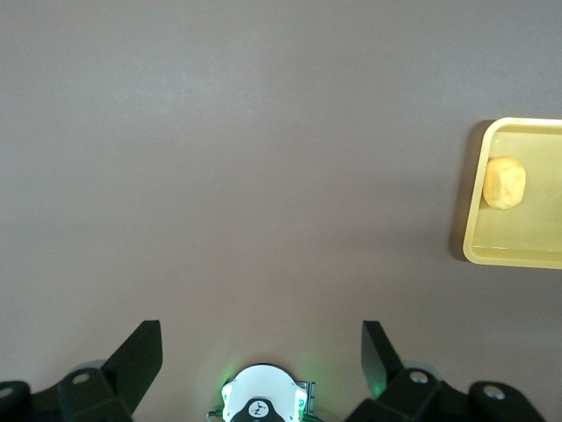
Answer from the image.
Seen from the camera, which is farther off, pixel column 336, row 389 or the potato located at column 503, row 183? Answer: pixel column 336, row 389
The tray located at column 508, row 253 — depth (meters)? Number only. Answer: 0.635
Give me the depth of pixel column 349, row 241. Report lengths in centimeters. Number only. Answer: 65.6
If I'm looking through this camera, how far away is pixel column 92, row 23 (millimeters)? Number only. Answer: 594
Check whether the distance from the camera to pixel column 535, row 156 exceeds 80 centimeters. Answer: No.
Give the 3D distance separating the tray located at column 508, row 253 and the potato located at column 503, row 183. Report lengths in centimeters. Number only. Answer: 15.2
